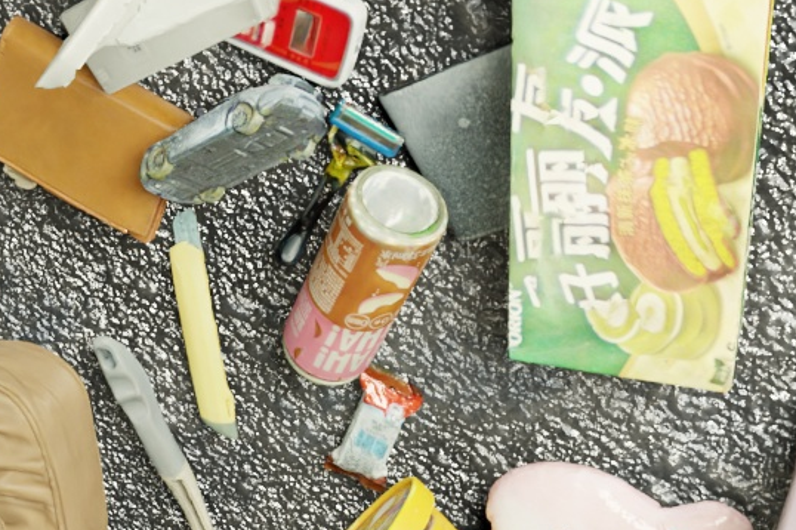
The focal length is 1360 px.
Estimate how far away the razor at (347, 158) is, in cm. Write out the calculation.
Edges: (398, 134), (276, 259)
Physical size across the view: about 10.2 cm
Apparent size = sqrt((398 - 276)^2 + (259 - 134)^2) = 175 px
Depth = focal length * physical size / apparent size = 1360 * 10.2 / 175 = 79.3 cm
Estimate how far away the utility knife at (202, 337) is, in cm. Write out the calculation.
Edges: (179, 209), (224, 436)
Physical size across the view: about 15.3 cm
Apparent size = sqrt((224 - 179)^2 + (436 - 209)^2) = 231 px
Depth = focal length * physical size / apparent size = 1360 * 15.3 / 231 = 90.1 cm
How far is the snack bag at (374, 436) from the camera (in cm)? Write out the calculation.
Edges: (396, 377), (353, 478)
Physical size across the view: about 7.1 cm
Apparent size = sqrt((396 - 353)^2 + (478 - 377)^2) = 110 px
Depth = focal length * physical size / apparent size = 1360 * 7.1 / 110 = 87.8 cm
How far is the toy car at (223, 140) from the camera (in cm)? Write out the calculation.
Edges: (143, 188), (320, 101)
Physical size across the view: about 11.4 cm
Apparent size = sqrt((320 - 143)^2 + (188 - 101)^2) = 197 px
Depth = focal length * physical size / apparent size = 1360 * 11.4 / 197 = 78.7 cm
